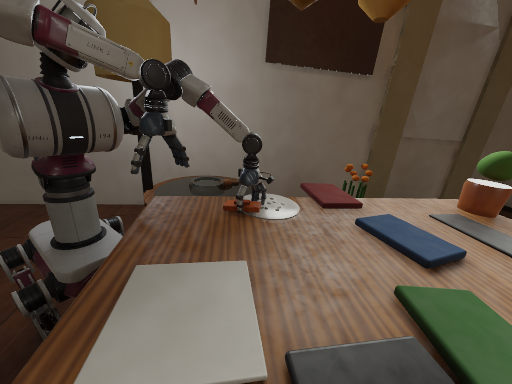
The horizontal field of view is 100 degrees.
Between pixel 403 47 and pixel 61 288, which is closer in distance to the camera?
pixel 61 288

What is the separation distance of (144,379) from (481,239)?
103.5 centimetres

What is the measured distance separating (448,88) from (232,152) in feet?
9.212

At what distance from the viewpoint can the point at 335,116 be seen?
102.44 inches

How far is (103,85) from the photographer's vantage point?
83.29 inches

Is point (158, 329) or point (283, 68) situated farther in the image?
point (283, 68)

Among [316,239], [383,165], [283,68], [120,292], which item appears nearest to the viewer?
[120,292]

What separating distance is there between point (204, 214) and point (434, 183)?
3.755m

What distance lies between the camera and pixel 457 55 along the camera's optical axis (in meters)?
2.541

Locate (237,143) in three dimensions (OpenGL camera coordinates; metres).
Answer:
(-0.218, 0.573, -2.525)

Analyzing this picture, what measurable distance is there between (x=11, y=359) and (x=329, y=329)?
147.7 centimetres

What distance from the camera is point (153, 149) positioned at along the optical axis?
2398 mm

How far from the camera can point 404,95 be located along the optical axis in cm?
254.6

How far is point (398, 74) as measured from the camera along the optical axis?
2.448 meters

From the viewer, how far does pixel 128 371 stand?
29.8 cm

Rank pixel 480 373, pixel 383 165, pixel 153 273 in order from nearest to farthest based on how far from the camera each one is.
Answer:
pixel 480 373, pixel 153 273, pixel 383 165

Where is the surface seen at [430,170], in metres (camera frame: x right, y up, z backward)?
(2.536, 0.313, -3.108)

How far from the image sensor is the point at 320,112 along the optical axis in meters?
2.555

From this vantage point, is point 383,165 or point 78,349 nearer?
point 78,349

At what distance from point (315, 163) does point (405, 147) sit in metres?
1.289

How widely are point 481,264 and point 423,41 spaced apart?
9.283 ft

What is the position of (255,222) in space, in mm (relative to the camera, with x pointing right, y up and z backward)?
(-2, -107, -752)

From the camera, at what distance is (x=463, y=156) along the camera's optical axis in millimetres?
2994
